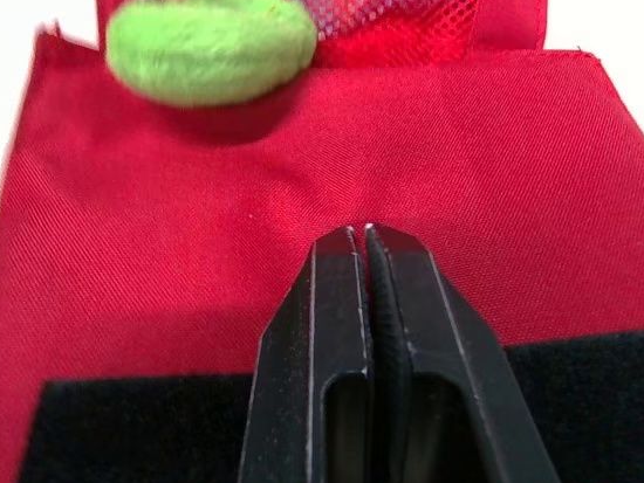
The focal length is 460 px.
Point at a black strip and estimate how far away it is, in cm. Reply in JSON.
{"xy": [604, 395], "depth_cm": 7.6}
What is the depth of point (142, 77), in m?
0.11
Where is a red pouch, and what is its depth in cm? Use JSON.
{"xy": [153, 228], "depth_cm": 10.6}
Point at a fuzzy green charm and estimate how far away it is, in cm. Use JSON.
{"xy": [221, 45], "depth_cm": 10.9}
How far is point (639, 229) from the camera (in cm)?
10.5
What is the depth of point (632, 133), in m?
0.12
